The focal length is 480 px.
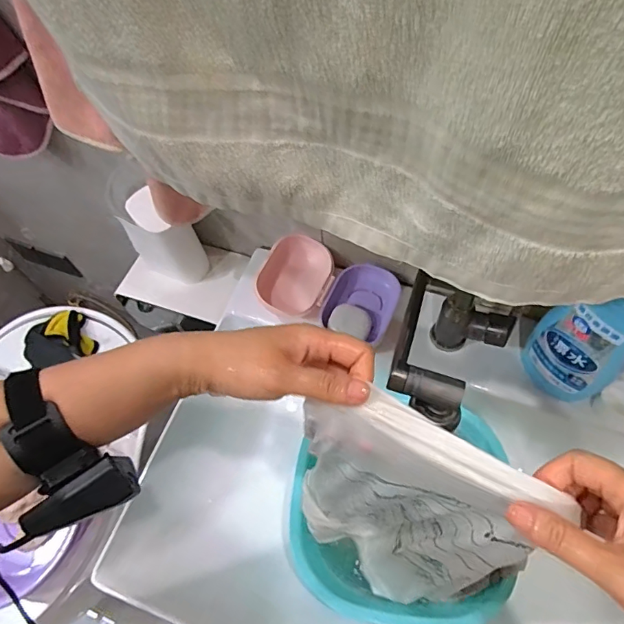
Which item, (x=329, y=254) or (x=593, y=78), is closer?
(x=593, y=78)

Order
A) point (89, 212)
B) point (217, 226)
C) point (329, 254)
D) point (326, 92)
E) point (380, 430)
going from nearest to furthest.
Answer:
point (326, 92)
point (380, 430)
point (329, 254)
point (217, 226)
point (89, 212)

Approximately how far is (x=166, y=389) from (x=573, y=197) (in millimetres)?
271

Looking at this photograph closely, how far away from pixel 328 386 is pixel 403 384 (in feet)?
0.375

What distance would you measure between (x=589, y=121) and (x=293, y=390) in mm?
218

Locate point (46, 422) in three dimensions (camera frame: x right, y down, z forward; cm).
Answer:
(-16.6, 6.9, 29.9)

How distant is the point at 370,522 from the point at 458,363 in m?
0.236

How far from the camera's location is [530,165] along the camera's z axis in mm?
236

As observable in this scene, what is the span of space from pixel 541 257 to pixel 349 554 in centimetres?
48.7

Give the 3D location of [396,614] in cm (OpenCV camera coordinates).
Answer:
(10.0, 35.8, 56.4)

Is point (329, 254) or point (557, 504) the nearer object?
point (557, 504)

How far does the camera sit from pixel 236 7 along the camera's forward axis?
25.5cm

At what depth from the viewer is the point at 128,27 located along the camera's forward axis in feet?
0.886

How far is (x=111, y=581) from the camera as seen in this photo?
0.573 m

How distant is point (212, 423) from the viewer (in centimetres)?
68.0

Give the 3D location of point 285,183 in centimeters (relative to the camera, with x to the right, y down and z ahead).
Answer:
(-1.9, -9.3, 34.3)

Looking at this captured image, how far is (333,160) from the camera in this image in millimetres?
331

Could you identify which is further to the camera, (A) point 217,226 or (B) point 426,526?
(A) point 217,226

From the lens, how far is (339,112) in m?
0.294

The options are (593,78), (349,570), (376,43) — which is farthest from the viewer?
(349,570)

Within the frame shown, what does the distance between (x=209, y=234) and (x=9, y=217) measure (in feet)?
2.222

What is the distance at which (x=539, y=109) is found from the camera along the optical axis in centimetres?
21.1

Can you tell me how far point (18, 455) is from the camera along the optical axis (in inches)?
11.75
